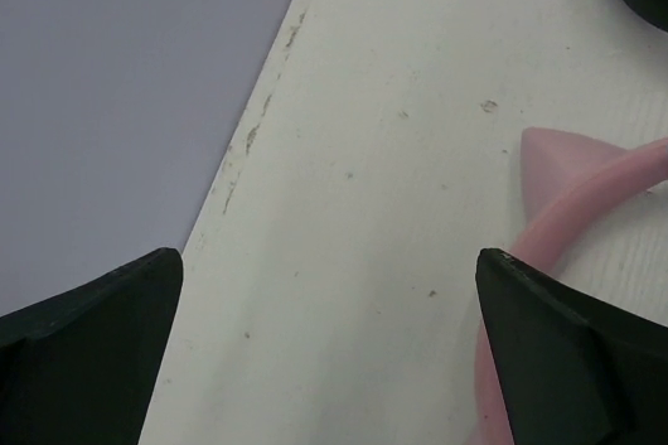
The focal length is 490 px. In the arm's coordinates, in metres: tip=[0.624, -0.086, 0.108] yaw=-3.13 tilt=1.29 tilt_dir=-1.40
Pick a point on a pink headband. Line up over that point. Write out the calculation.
Pink headband: pixel (576, 175)
Where the gripper would land: (438, 306)
Error right in the picture ≈ 0.069 m
Error up in the picture ≈ 0.048 m
Picture right, in the arm's axes = (cos(yaw), sin(yaw)) = (cos(-3.13), sin(-3.13)) = (-1.000, -0.012)
Picture up, in the arm's axes = (-sin(yaw), cos(yaw)) = (0.012, -1.000)
Move = error right · picture right + error up · picture up = 0.069 · (-1.000, -0.012) + 0.048 · (0.012, -1.000) = (-0.068, -0.049) m
New position = tip + move = (0.624, -0.086) + (-0.068, -0.049) = (0.556, -0.135) m
Distance to move = √((-0.068)² + (-0.049)²) = 0.084 m
Lined up before the move (within 0.02 m)? 0.084 ≥ 0.02, so no
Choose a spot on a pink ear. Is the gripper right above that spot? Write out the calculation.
Pink ear: pixel (557, 156)
Where the gripper would land: (438, 306)
Error right in the picture ≈ 0.062 m
Error up in the picture ≈ 0.062 m
Picture right, in the arm's axes = (cos(yaw), sin(yaw)) = (cos(-3.13), sin(-3.13)) = (-1.000, -0.012)
Picture up, in the arm's axes = (-sin(yaw), cos(yaw)) = (0.012, -1.000)
Move = error right · picture right + error up · picture up = 0.062 · (-1.000, -0.012) + 0.062 · (0.012, -1.000) = (-0.061, -0.063) m
New position = tip + move = (0.624, -0.086) + (-0.061, -0.063) = (0.563, -0.149) m
Distance to move = √((-0.061)² + (-0.063)²) = 0.088 m
Lined up (within 0.02 m)? 0.088 ≥ 0.02, so no
